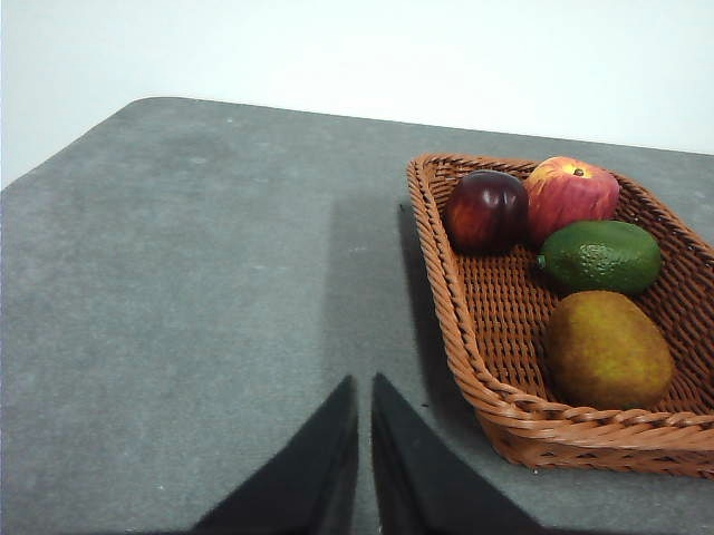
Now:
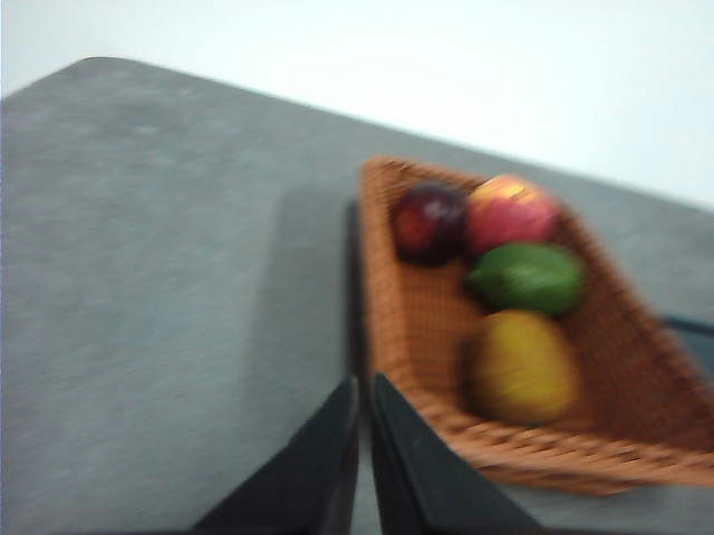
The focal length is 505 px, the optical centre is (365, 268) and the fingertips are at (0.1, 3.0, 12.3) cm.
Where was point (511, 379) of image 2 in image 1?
[598, 362]
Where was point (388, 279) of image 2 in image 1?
[447, 273]
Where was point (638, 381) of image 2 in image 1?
out of view
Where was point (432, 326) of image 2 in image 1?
[503, 315]
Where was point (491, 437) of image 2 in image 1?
[584, 422]
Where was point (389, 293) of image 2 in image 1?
[450, 288]
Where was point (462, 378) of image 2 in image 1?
[545, 365]
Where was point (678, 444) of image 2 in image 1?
out of view
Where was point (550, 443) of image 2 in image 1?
[649, 423]
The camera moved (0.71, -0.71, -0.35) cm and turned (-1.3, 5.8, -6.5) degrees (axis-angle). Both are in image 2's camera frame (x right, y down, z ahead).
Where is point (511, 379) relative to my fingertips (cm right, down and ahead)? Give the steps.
Match in image 1: (598, 362)
Lens distortion: small, but the point shifts too little to triangulate reliably
Estimated depth ≈ 27.3 cm
Right of the camera = (x − centre x) × depth ÷ focal length = (511 − 365) × 27.3 ÷ 505 = 7.9 cm
Down from the camera = (y − centre y) × depth ÷ focal length = (379 − 268) × 27.3 ÷ 505 = 6.0 cm
From the fingertips = (right, down, depth) − fingertips = (7.9, 6.0, 27.3) − (0.1, 3.0, 12.3) = (7.8, 3.0, 15.0) cm
Between the fingers? no
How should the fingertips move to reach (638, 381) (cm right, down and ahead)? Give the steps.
Match in image 1: out of view, so can't triangulate
Estimated depth ≈ 30.9 cm
Right of the camera = (x − centre x) × depth ÷ focal length = (638 − 365) × 30.9 ÷ 505 = 16.7 cm
Down from the camera = (y − centre y) × depth ÷ focal length = (381 − 268) × 30.9 ÷ 505 = 6.9 cm
From the fingertips = (right, down, depth) − fingertips = (16.7, 6.9, 30.9) − (0.1, 3.0, 12.3) = (16.6, 3.9, 18.6) cm
Between the fingers? no
